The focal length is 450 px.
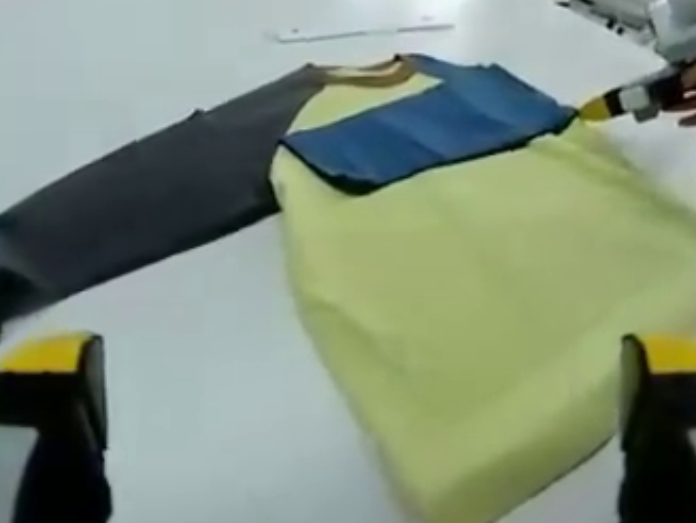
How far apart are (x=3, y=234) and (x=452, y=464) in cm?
31.6

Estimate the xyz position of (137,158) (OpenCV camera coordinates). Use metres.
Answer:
(-0.170, -0.075, 0.326)

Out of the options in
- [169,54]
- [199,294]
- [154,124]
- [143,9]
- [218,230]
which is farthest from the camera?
[143,9]

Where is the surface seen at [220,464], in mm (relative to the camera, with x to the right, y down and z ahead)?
(-58, 98, 191)

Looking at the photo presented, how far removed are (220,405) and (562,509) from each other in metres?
0.18

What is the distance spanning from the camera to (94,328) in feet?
0.75

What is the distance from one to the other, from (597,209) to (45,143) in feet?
1.60

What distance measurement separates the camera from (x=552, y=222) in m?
0.32

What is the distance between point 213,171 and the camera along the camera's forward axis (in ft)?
1.07

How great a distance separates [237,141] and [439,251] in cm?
18.8

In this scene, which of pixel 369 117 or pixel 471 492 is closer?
pixel 471 492

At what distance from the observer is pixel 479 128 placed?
0.40m

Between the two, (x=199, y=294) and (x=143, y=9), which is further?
(x=143, y=9)

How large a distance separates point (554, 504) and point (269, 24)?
621 millimetres

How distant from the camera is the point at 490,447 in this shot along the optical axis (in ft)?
0.67

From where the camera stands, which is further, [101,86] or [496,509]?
[101,86]

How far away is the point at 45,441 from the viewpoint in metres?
0.06

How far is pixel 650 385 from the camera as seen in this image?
8.2 cm

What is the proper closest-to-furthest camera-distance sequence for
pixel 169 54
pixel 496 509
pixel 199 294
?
pixel 496 509 → pixel 199 294 → pixel 169 54

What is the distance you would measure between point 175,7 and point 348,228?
55.3 cm

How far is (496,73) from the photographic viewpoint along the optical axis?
0.49 metres

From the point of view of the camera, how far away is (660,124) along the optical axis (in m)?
0.47

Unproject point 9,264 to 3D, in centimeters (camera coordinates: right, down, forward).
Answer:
(-22.5, 1.7, 24.0)
